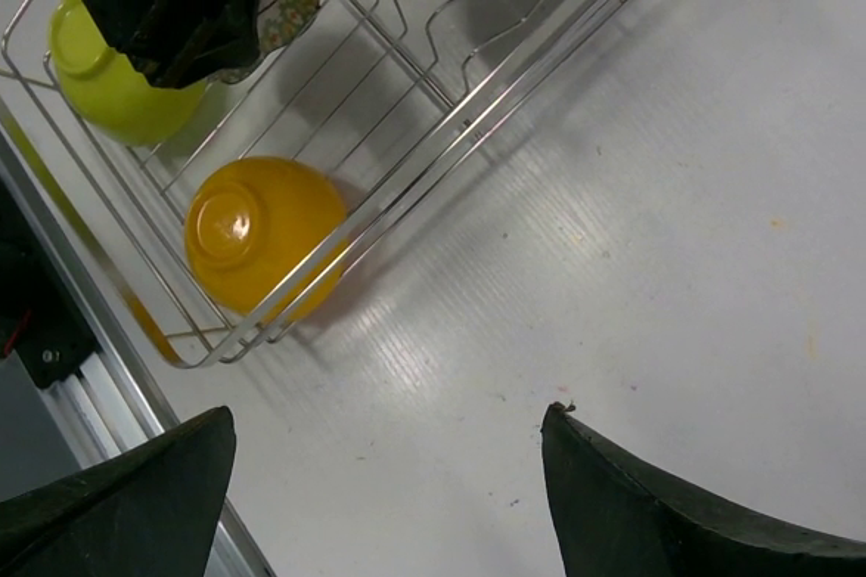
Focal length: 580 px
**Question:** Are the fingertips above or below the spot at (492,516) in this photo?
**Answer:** Above.

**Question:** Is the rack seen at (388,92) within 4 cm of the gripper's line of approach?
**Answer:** No.

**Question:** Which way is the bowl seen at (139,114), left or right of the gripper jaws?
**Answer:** left

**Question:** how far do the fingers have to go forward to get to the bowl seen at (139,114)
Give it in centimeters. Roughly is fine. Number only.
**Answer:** 30

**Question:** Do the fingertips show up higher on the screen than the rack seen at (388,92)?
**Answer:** No.

